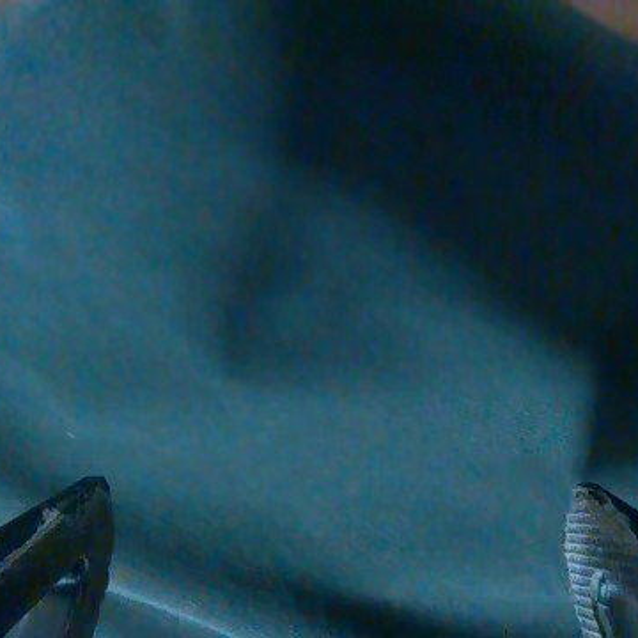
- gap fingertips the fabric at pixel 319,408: 3.3 centimetres
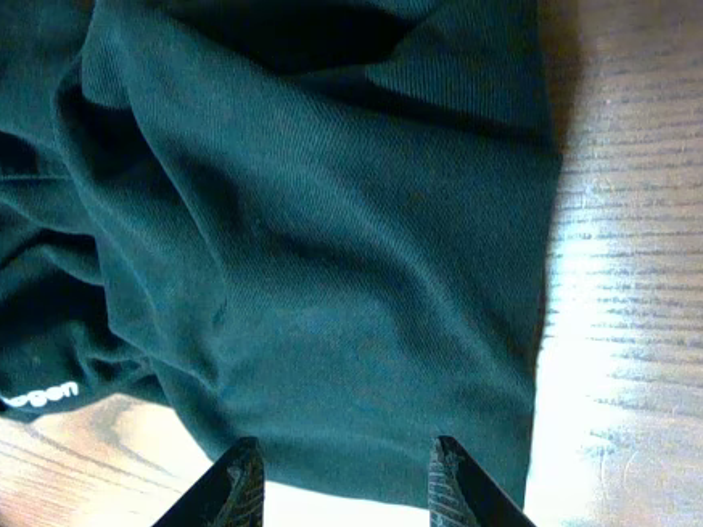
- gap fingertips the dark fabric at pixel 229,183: 9.8 centimetres
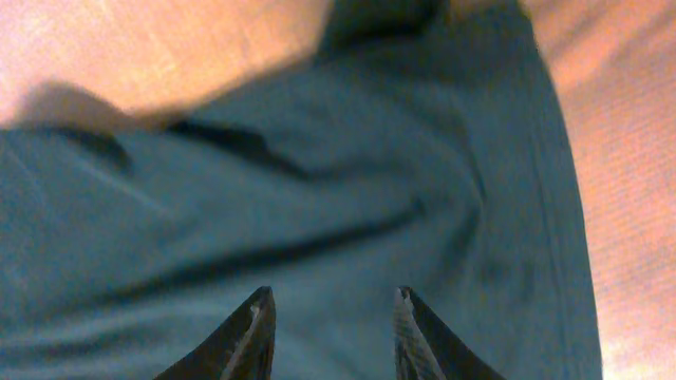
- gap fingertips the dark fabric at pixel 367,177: 12.1 centimetres
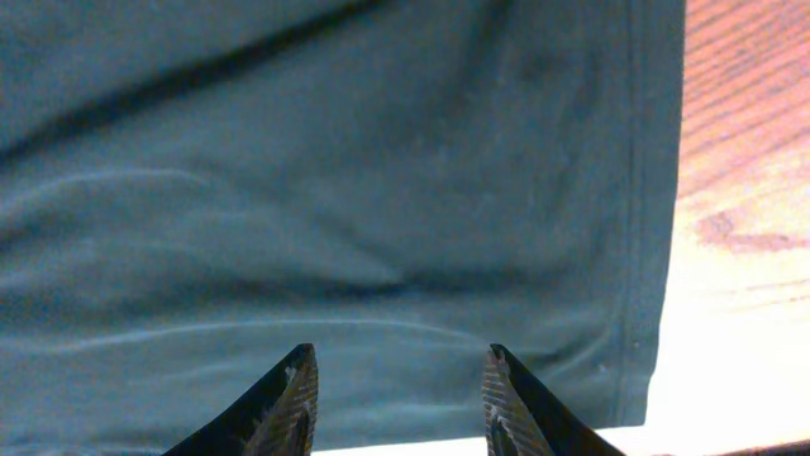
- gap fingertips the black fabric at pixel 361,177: 11.3 centimetres
